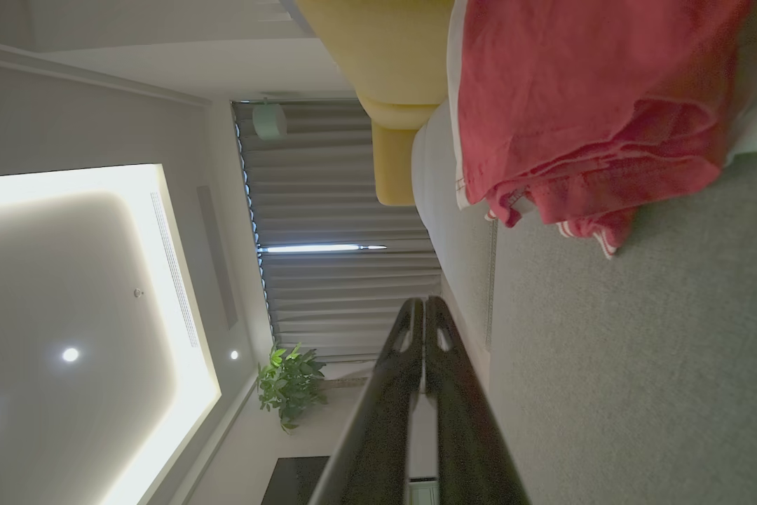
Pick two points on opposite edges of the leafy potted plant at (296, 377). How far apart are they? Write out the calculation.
Actual size ≈ 68.5 cm
Endpoints: (260, 408), (317, 361)
Apparent size = √((317 − 260)² + (408 − 361)²) = 74 px
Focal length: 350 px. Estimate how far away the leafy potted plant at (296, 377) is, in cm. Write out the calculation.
Distance from the camera = focal length × actual size ÷ apparent size = 350 × 68.5 ÷ 74 = 324.0 cm
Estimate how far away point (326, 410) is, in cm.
343.7
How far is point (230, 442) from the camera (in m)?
3.072
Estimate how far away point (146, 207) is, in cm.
238.1
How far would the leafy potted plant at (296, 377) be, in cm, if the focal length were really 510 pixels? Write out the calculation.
Distance from the camera = focal length × actual size ÷ apparent size = 510 × 68.5 ÷ 74 = 472.1 cm
